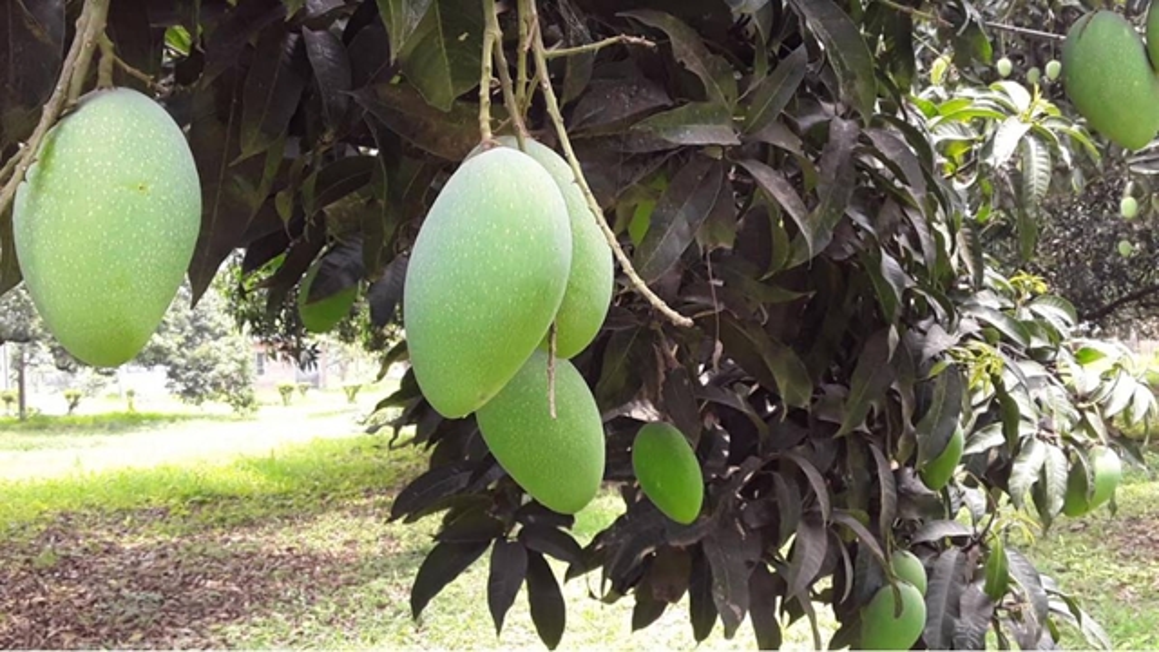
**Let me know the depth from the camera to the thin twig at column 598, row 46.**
77.5 cm

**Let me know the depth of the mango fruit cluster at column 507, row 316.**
72.3 cm

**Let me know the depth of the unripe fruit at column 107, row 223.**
72.6 cm

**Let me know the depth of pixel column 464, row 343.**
72.8 cm

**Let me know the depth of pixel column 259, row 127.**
100.9 cm

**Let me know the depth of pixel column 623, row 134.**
109.0 cm

